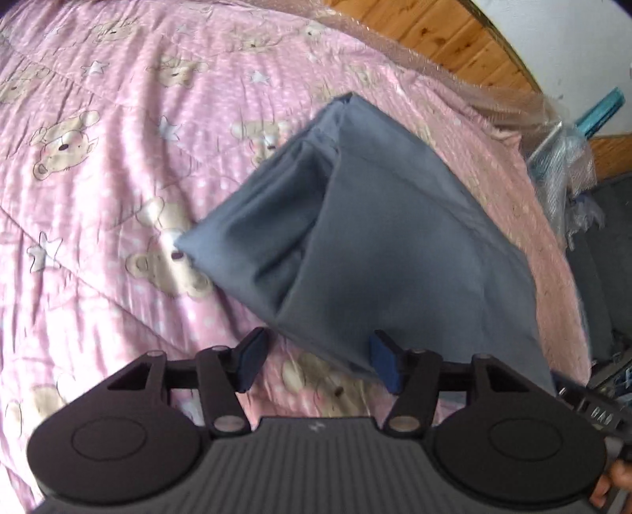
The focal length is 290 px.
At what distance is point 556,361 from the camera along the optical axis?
37.2 centimetres

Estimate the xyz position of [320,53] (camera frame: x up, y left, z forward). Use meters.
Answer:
(0.297, -0.004, 0.335)

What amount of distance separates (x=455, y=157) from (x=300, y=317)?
411mm

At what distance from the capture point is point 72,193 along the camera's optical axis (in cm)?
12.4

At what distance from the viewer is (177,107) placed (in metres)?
0.186

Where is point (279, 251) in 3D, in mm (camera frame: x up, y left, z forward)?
(6, 20, 148)

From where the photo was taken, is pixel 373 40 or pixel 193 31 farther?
pixel 373 40

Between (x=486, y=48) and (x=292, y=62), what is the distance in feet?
1.564

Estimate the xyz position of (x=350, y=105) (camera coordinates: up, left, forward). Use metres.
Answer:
(0.144, -0.030, 0.238)

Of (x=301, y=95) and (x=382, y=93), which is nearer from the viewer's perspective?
(x=301, y=95)

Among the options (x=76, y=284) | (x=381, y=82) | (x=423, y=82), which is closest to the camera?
(x=76, y=284)

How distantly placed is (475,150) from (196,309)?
1.918 ft

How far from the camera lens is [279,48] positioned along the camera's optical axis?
0.963ft

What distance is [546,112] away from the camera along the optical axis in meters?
0.592

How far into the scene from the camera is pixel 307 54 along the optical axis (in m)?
0.318

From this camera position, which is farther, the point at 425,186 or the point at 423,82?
the point at 423,82

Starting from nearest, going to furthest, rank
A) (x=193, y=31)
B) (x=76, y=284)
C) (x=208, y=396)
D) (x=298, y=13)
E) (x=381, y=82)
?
(x=208, y=396) → (x=76, y=284) → (x=193, y=31) → (x=298, y=13) → (x=381, y=82)

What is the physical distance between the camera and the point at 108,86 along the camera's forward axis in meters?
0.157

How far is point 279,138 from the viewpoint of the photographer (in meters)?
0.226

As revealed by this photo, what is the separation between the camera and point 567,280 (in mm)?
579

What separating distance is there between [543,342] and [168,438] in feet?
1.676

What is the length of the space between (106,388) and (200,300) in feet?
0.270

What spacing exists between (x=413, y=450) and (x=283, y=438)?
0.028m
